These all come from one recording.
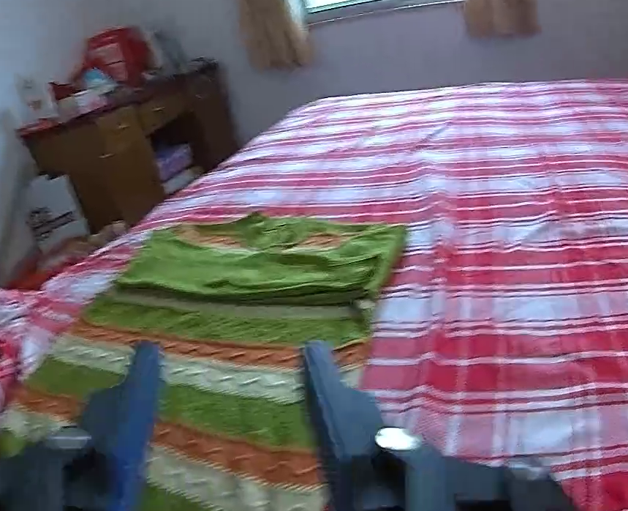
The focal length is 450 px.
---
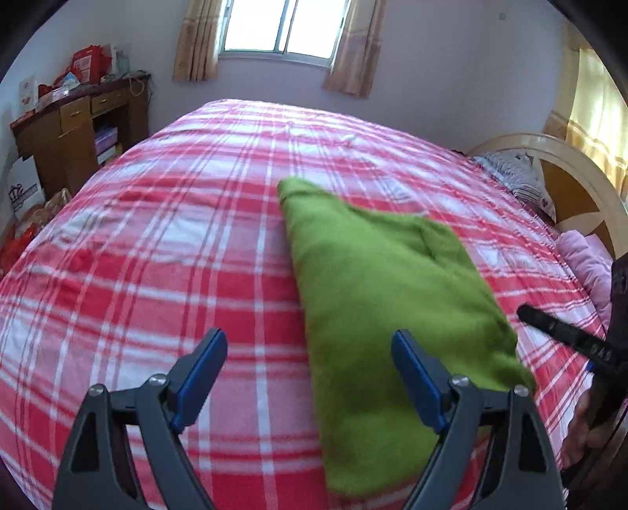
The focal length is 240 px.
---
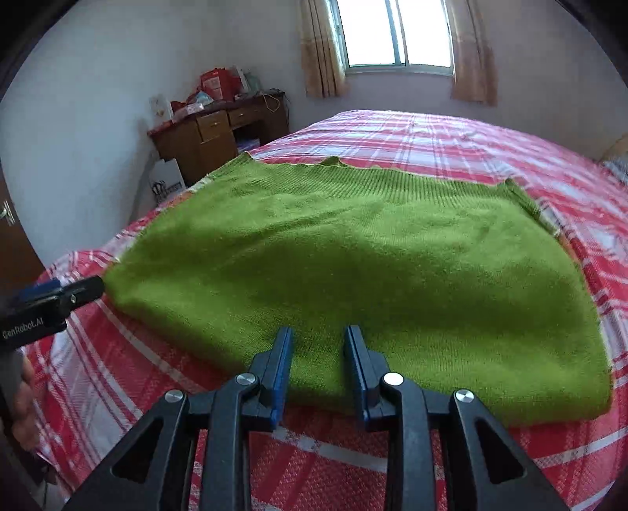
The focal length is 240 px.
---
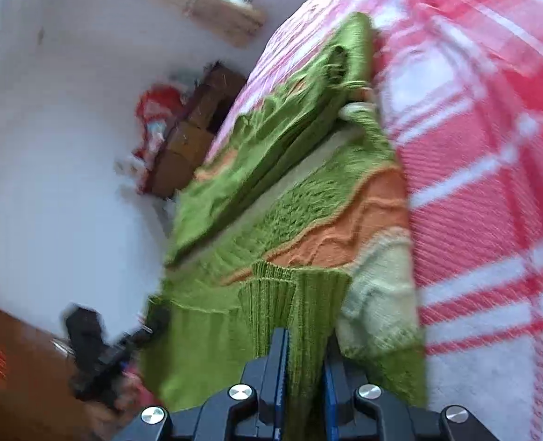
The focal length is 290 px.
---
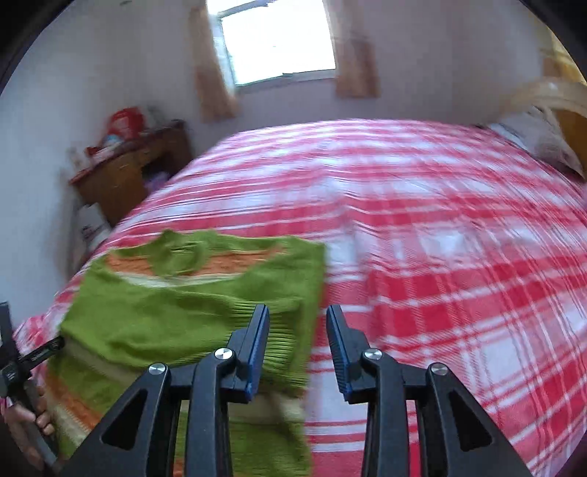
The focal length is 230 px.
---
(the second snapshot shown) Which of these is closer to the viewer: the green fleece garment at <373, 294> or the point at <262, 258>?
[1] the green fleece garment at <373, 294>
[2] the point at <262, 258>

[1] the green fleece garment at <373, 294>

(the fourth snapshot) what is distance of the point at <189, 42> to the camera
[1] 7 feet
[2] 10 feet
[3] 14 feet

[1] 7 feet

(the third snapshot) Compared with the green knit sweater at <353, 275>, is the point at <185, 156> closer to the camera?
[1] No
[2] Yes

[1] No

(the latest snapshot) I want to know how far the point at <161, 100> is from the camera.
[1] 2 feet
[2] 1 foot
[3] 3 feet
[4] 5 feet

[4] 5 feet

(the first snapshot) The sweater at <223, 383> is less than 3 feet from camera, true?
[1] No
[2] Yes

[2] Yes

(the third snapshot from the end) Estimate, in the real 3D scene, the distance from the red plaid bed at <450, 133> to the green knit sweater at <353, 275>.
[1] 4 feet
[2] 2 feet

[2] 2 feet

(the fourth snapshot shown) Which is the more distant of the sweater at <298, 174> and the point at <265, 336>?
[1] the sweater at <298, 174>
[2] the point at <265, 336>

[1] the sweater at <298, 174>

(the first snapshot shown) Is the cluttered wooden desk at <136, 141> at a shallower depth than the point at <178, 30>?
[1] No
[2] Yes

[2] Yes

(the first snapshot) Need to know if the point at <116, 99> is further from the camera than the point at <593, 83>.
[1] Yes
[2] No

[1] Yes

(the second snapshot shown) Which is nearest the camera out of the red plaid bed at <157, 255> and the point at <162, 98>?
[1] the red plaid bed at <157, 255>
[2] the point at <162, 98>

[1] the red plaid bed at <157, 255>

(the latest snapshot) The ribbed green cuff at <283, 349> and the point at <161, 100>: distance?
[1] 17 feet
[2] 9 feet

[2] 9 feet

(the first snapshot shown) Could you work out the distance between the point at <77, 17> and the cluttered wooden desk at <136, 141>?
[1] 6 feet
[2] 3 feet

[2] 3 feet

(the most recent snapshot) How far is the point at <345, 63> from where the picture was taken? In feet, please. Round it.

4 feet

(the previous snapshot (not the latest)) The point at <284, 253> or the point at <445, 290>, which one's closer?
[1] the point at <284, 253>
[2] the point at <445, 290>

[2] the point at <445, 290>

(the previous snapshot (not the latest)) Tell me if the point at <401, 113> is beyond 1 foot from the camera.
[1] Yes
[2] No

[2] No

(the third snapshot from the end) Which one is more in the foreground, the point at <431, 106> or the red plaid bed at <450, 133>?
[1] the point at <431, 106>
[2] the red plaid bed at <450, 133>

[2] the red plaid bed at <450, 133>

